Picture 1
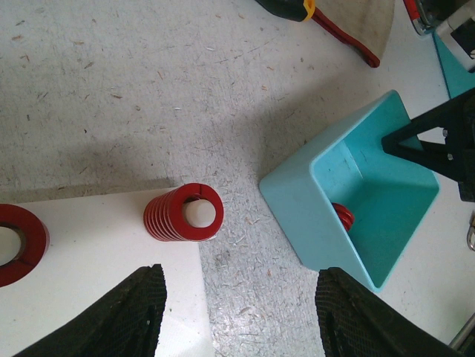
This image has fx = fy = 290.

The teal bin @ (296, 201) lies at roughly 22cm from the camera.
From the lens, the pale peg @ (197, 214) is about 14cm away.
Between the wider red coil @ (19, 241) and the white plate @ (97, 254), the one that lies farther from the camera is the white plate.
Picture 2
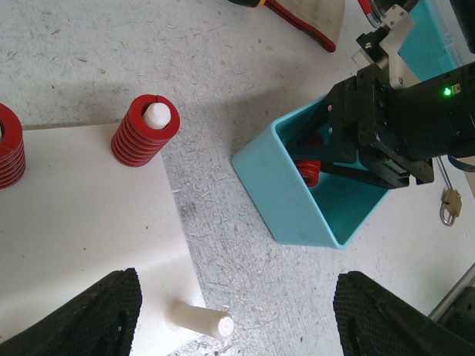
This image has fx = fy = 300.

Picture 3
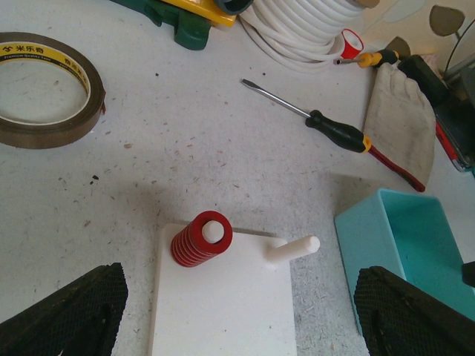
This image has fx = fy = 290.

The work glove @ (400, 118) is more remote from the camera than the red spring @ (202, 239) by 29cm.
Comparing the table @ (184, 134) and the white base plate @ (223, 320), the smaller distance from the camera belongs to the white base plate.
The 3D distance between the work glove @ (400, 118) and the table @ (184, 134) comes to 38cm.
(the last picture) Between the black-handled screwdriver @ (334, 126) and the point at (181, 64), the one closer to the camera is the point at (181, 64).
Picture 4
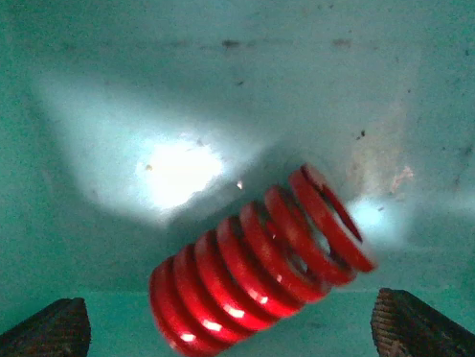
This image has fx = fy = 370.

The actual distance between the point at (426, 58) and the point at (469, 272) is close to 7cm.
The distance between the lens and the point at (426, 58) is 9cm.
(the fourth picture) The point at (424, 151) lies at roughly 11cm from the camera.
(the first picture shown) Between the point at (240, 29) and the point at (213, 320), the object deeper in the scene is the point at (240, 29).
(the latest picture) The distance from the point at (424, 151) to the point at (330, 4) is 5cm.
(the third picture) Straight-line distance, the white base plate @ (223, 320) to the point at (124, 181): 14cm.
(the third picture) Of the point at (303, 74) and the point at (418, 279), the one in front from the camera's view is the point at (418, 279).
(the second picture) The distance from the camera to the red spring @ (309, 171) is 25cm.
